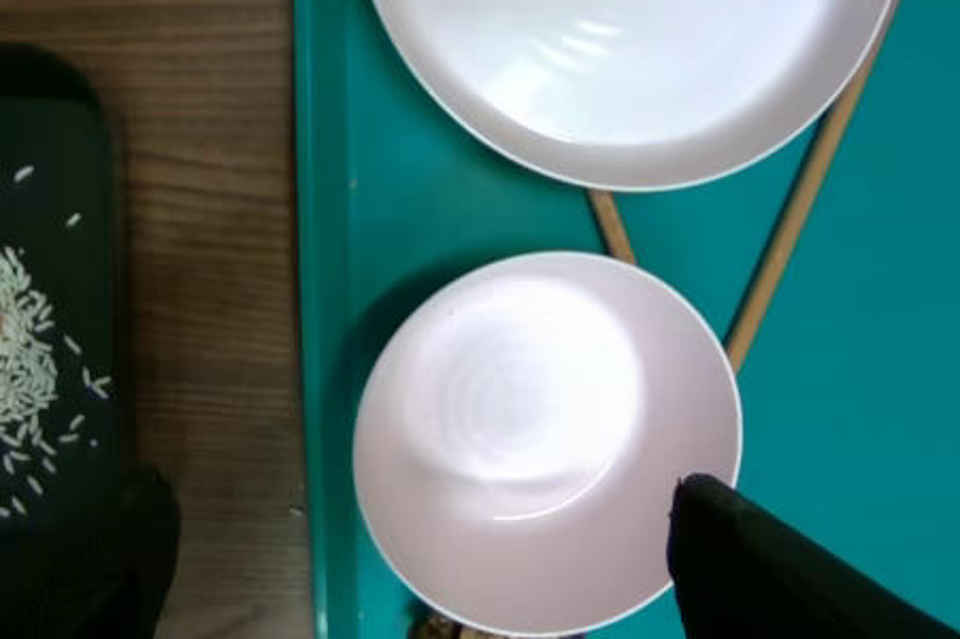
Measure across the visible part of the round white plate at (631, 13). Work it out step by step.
True size ≈ 16.6 cm
Edges: (388, 30), (875, 30)
Size in the image = 875 − 388 = 487 px
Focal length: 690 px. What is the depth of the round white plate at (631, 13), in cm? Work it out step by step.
Depth = focal length × true size ÷ size in the image = 690 × 16.6 ÷ 487 = 23.5 cm
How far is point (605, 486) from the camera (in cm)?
24.3
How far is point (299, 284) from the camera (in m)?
0.241
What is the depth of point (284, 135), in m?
0.236
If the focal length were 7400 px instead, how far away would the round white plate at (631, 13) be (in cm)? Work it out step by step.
Depth = focal length × true size ÷ size in the image = 7400 × 16.6 ÷ 487 = 252.2 cm
